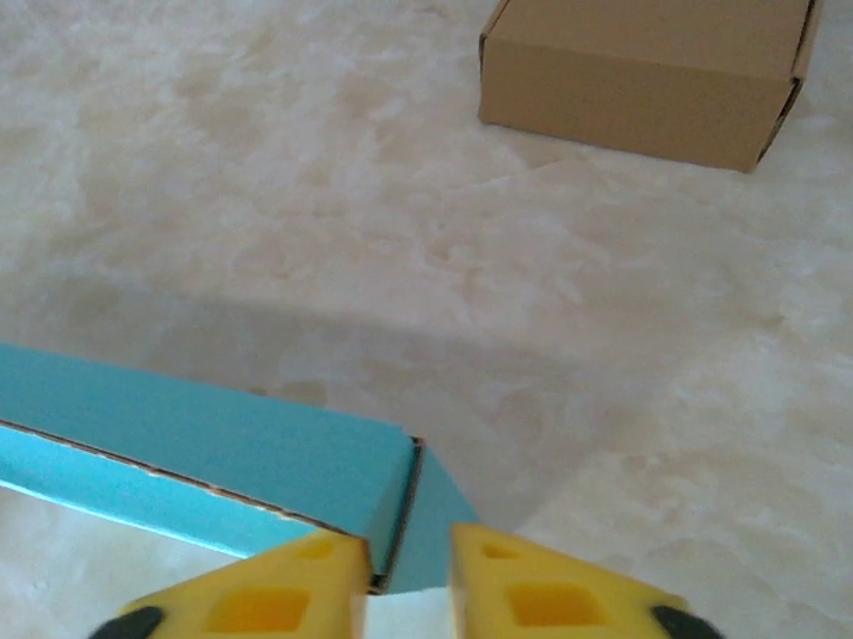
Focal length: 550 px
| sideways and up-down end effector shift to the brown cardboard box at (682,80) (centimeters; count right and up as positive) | [13.1, 7.2] |
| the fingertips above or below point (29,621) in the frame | above |
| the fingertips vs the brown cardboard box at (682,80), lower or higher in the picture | lower |
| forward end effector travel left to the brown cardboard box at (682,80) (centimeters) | 21.6 |
